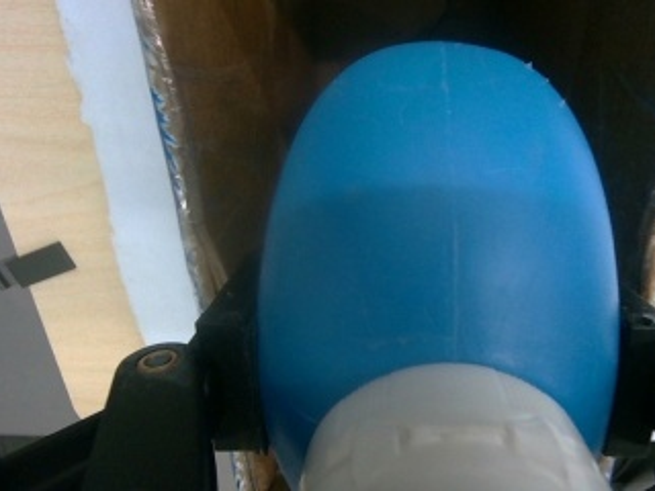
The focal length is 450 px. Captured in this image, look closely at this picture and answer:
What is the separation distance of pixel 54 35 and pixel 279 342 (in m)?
0.268

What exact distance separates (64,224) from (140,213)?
0.195 ft

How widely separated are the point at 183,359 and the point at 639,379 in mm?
76

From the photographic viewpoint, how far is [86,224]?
304 millimetres

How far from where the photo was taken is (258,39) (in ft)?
0.437

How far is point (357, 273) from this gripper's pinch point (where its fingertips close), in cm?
4.6

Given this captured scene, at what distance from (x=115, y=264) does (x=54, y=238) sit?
4.3 cm

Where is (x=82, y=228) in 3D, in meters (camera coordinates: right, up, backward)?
(-0.159, 0.011, -0.306)

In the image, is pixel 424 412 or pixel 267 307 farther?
pixel 267 307

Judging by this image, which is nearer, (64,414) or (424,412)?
(424,412)

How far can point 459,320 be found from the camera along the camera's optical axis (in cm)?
6.4

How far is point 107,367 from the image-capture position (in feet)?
1.147

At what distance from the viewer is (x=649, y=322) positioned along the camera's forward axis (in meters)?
0.070

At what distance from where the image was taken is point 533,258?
0.065 m

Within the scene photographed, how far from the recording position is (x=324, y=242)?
7.1 centimetres

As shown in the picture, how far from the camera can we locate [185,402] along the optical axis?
63 mm

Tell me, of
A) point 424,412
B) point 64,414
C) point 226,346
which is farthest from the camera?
point 64,414

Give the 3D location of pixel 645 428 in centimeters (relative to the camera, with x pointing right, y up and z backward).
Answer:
(5.6, -3.2, -7.2)

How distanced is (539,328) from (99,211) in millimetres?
296

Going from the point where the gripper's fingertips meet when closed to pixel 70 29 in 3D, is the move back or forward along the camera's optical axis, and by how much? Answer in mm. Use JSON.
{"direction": "forward", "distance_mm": 139}

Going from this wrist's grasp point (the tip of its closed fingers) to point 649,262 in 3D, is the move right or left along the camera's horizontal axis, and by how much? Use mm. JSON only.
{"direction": "right", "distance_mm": 40}

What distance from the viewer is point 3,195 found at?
306 millimetres

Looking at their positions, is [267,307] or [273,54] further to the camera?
[273,54]

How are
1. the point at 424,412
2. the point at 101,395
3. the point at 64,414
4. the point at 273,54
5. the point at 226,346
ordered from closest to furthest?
the point at 424,412, the point at 226,346, the point at 273,54, the point at 101,395, the point at 64,414

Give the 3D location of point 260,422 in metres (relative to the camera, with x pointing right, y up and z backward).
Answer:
(-0.011, -0.031, -0.079)

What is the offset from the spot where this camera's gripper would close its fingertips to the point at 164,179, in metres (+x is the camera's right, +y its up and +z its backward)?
(-0.116, 0.047, -0.163)
